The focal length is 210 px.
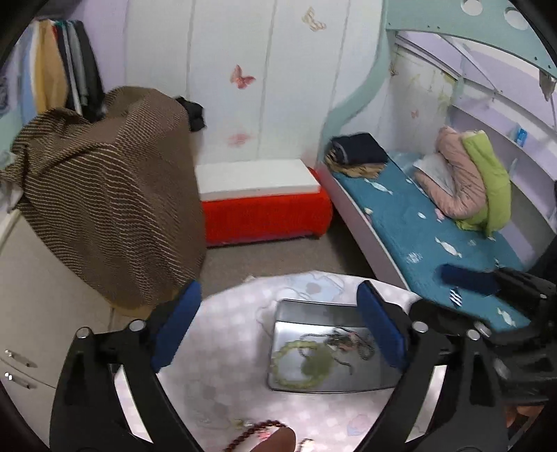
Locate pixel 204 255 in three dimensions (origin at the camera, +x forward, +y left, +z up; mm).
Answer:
(933, 342, -142)

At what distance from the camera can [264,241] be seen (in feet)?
4.137

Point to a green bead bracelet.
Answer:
[296,363]

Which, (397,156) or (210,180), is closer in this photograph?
(210,180)

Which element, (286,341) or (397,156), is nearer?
(286,341)

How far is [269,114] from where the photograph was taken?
1.056m

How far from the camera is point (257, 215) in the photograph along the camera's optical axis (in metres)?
1.057

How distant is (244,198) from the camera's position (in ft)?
3.305

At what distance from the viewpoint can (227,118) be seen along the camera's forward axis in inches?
39.94

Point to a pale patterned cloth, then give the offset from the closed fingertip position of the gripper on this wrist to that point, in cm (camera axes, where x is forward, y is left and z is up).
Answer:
[222,330], offset (10.2, 6.8, -9.5)

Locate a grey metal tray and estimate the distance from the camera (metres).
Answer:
[288,309], 0.216 metres

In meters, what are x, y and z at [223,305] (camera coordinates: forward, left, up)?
(0.257, 0.071, -0.105)

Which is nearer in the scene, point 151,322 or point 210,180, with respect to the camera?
point 151,322

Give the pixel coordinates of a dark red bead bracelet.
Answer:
[257,429]

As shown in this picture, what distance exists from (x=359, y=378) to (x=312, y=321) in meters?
0.098

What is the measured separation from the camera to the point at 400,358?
6.1 centimetres

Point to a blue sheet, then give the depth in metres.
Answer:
(434, 243), 0.784 metres

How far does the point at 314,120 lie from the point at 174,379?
1273mm

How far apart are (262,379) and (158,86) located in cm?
119.0

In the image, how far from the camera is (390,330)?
0.246ft

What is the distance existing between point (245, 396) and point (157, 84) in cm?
120.2

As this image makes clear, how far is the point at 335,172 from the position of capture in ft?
3.721
